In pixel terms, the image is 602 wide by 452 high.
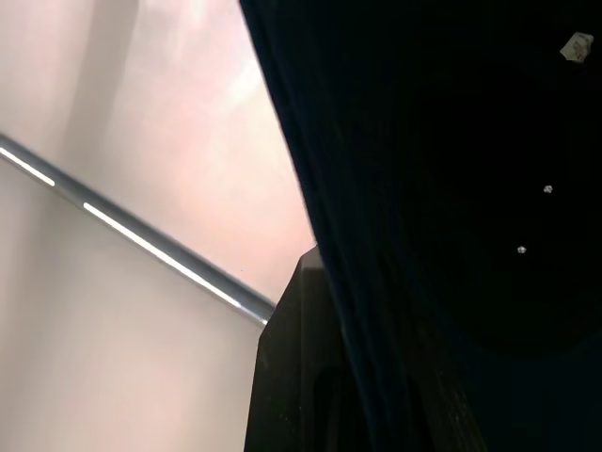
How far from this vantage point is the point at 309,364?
6.2cm

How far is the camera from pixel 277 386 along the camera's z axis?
0.06 metres

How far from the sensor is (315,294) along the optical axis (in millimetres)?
71

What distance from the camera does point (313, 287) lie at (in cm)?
7.3

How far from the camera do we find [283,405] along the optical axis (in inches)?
2.34
